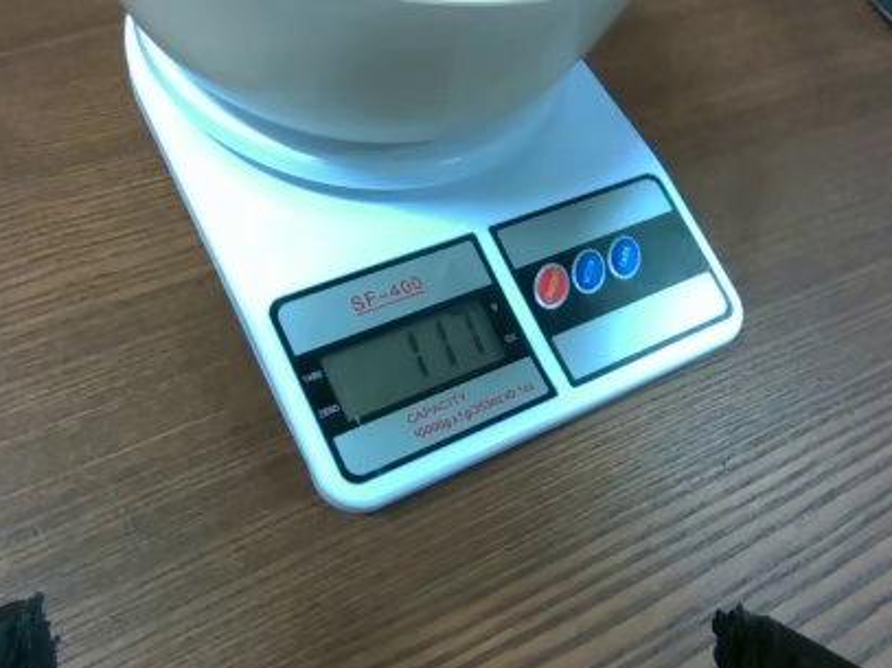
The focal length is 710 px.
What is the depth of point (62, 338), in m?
0.208
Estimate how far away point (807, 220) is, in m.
0.279
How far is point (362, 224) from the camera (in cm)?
21.1
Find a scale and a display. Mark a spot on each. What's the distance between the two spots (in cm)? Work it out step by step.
Scale: at (474, 277), depth ≈ 21.4 cm
Display: at (439, 347), depth ≈ 20.5 cm
Gap across the image ≈ 2.4 cm
Depth gap = 21.4 − 20.5 = 0.9 cm
Distance = √(gap across the image² + depth gap²) = √(2.4² + 0.9²) = 2.6 cm
